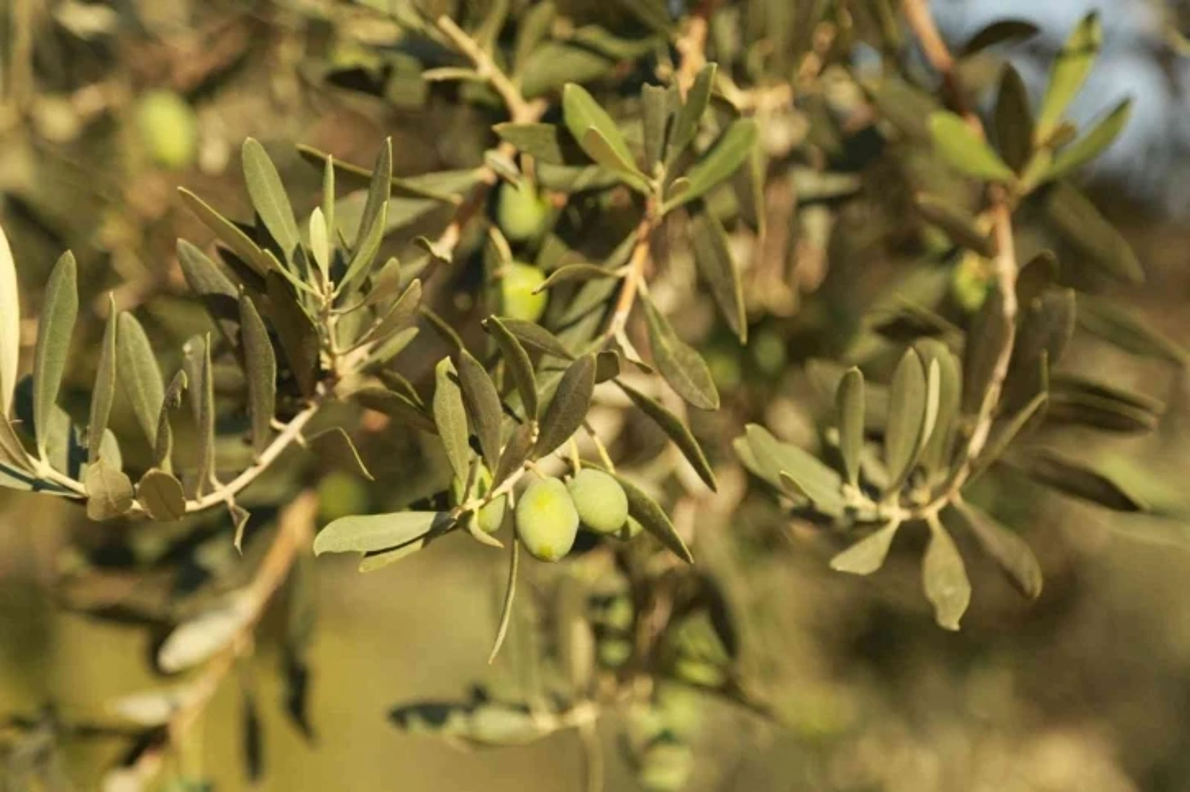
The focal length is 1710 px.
the unripe olive located at [546, 518] grip opening	0.6 in
bigger (the olive leaf located at [53, 343] or the cluster of olives located at [571, 510])	the olive leaf
